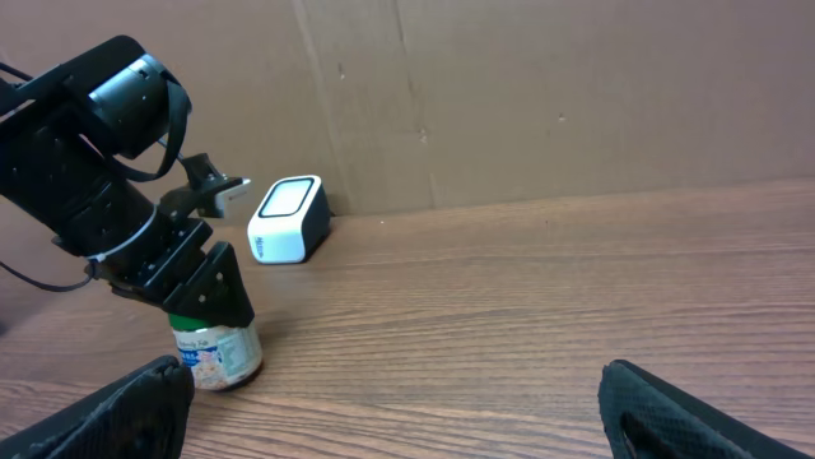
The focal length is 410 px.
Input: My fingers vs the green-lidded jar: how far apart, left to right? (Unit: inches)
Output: left by 6.2
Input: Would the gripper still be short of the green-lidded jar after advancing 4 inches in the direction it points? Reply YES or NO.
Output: YES.
